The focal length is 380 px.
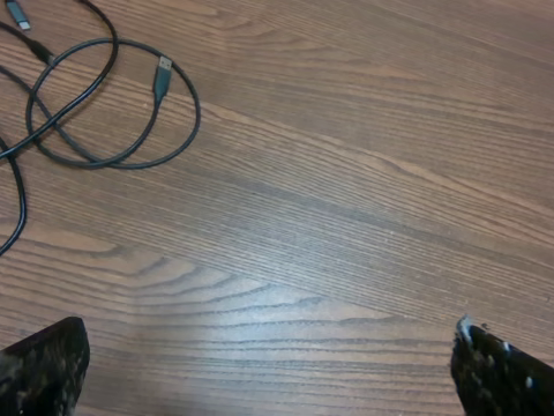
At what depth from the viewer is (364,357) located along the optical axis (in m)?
0.330

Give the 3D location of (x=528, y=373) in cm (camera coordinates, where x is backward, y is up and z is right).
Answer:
(-6.9, -3.1, 4.7)

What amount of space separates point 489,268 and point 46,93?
469 millimetres

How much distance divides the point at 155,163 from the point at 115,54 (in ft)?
0.406

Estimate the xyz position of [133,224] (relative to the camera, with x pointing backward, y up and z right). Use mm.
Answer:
(-327, -15, -126)

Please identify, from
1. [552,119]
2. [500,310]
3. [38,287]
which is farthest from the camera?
[552,119]

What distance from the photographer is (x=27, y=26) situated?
36.3 centimetres

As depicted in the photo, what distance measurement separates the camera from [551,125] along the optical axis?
0.471 meters

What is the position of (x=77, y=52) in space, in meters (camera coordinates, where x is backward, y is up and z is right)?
(-0.369, 0.154, -0.198)

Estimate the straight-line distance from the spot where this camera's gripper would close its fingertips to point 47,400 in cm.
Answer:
5.2

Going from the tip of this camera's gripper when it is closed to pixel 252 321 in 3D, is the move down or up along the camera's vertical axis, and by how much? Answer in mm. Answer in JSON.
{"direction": "down", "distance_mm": 63}

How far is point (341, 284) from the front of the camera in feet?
1.136

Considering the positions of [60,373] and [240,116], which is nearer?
[60,373]

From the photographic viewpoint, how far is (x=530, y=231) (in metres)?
0.409

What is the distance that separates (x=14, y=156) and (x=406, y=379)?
0.396 meters

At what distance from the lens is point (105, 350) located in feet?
0.953

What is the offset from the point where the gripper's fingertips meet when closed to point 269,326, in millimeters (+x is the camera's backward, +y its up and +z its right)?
(-226, -68, -5)

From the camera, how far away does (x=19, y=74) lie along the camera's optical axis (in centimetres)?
35.0

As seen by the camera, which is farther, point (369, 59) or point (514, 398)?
point (369, 59)

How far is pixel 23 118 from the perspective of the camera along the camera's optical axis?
0.336 m

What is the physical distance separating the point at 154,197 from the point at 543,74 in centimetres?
52.3

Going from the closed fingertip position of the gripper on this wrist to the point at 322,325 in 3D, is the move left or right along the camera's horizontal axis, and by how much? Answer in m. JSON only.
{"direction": "right", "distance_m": 0.042}

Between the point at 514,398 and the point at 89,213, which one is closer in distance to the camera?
the point at 514,398

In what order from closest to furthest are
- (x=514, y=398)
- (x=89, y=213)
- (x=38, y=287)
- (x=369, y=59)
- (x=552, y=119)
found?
(x=514, y=398) → (x=38, y=287) → (x=89, y=213) → (x=369, y=59) → (x=552, y=119)

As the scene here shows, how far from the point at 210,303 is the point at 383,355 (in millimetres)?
161

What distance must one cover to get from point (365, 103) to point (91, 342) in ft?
1.165

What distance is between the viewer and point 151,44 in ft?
1.280
